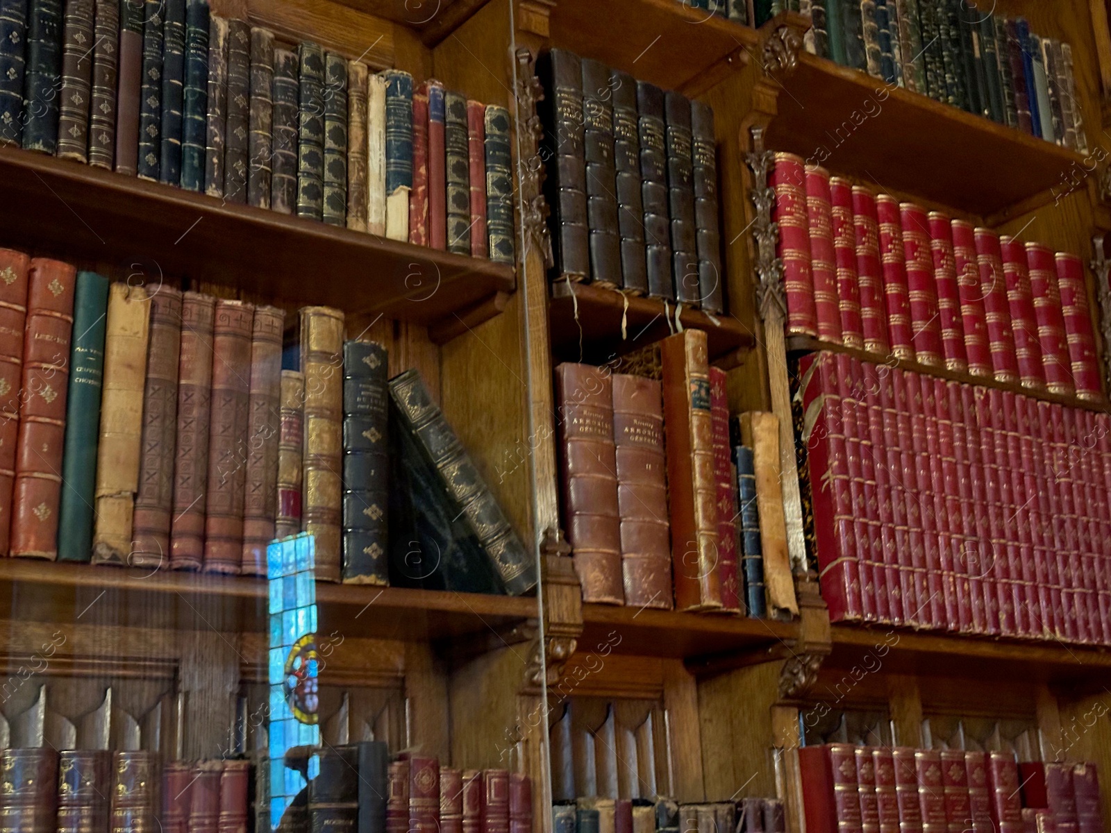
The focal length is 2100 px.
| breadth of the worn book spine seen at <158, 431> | 0.03 meters |
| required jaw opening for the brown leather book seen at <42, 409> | 0.04 meters |
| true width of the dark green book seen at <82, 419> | 0.03 meters |
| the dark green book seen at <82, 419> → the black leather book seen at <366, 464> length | 0.31 meters |
